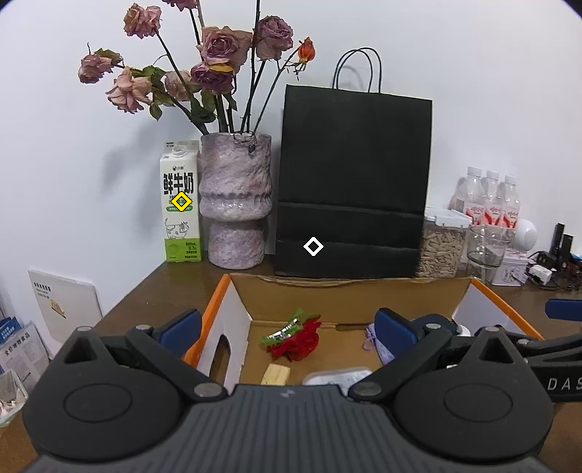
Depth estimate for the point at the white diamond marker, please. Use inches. Approximately 18.3 inches
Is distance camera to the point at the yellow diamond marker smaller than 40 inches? Yep
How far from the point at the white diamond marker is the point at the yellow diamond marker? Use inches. Approximately 10.1 inches
